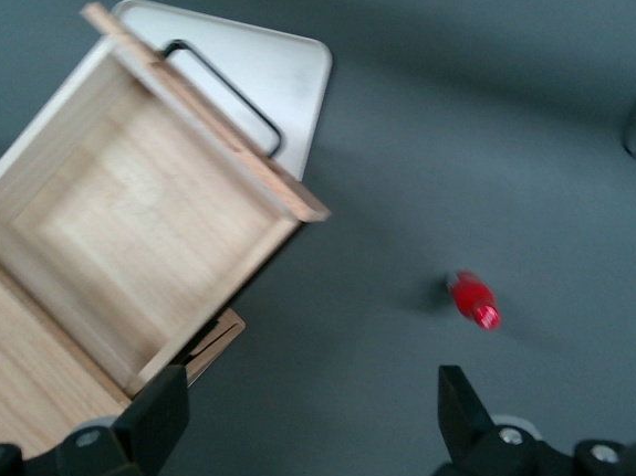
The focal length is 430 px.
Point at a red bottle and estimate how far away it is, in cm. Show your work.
Location: (476, 302)
Edges: (457, 308), (491, 292)
Size in the image = √((491 − 457)² + (308 − 292)²) = 38 px
Physical size ≈ 5.1 cm
Distance = focal length × physical size ÷ size in the image = 430 × 5.1 ÷ 38 = 57.7 cm
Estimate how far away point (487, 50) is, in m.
0.657
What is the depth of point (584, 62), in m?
0.643
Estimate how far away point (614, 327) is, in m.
0.670
